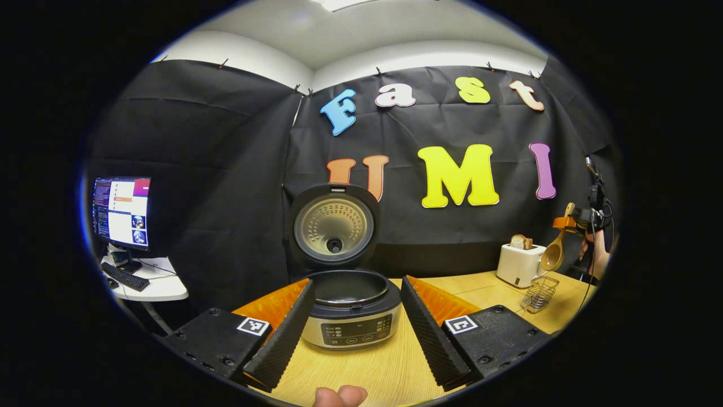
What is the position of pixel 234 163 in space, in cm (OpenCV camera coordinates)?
(-63.6, -24.1, 74.3)

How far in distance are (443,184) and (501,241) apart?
37.5 centimetres

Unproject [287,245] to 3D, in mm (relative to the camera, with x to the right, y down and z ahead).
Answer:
(-402, 256, 931)

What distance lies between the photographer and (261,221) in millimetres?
846

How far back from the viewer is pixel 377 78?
853 mm

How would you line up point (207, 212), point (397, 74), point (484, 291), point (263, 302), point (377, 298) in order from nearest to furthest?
point (263, 302) < point (377, 298) < point (484, 291) < point (207, 212) < point (397, 74)

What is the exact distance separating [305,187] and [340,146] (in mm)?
309

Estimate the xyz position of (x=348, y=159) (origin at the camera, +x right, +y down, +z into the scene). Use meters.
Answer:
(-0.055, -0.261, 0.876)

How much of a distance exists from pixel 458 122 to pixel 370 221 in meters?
0.653

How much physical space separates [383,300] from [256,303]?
0.846ft

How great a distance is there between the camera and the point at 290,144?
99.7cm

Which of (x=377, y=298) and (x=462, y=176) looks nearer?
(x=377, y=298)

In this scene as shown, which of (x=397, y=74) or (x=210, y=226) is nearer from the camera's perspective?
(x=210, y=226)

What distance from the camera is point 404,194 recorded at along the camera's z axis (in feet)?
2.421

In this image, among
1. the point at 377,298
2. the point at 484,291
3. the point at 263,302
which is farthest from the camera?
the point at 484,291

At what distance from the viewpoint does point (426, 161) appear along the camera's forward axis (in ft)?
2.301

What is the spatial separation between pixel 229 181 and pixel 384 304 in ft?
2.931

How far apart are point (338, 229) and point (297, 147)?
77.1cm

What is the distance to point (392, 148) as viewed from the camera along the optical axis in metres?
0.788

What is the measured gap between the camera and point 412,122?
0.740 metres

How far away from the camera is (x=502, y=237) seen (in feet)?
1.842

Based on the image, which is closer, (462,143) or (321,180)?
(462,143)

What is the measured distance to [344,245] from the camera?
46.0 cm
